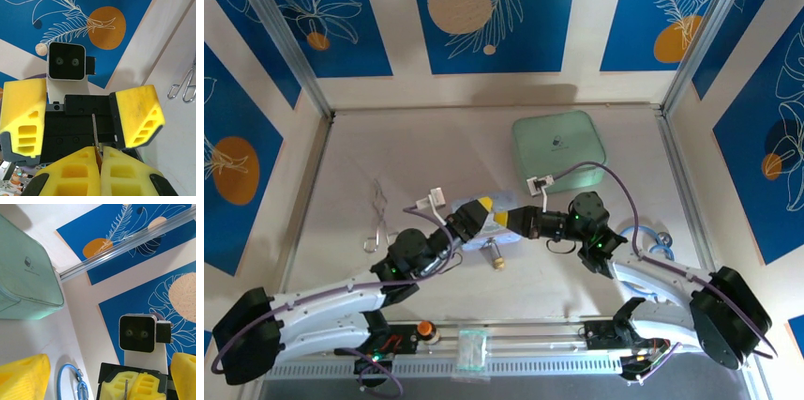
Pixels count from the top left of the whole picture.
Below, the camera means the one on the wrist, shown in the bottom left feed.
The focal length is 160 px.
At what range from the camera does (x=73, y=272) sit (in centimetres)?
89.4

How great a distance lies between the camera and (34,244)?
49.3cm

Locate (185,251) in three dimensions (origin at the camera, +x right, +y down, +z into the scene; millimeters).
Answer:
(428, -248, 754)

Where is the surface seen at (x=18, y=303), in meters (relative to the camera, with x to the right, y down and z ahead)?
(-0.159, 0.003, 0.332)

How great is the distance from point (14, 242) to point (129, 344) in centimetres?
37.3

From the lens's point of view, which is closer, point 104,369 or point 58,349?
point 104,369

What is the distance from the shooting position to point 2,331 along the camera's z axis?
0.36 metres

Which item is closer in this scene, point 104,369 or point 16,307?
point 104,369

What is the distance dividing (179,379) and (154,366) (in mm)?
109

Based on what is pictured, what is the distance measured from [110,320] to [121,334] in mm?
584

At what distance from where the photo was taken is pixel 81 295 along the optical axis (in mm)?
865

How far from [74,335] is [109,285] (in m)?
0.31

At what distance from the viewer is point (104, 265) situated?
876 millimetres

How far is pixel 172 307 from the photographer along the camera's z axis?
701mm

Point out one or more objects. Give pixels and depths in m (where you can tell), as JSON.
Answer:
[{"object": "pale green case", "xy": [9, 273], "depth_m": 0.330}, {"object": "key", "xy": [126, 389], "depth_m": 0.118}, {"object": "blue ring", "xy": [68, 379]}]

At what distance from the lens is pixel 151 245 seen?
81.9 centimetres

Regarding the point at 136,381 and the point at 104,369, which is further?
the point at 104,369

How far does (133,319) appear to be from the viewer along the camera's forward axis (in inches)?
7.37
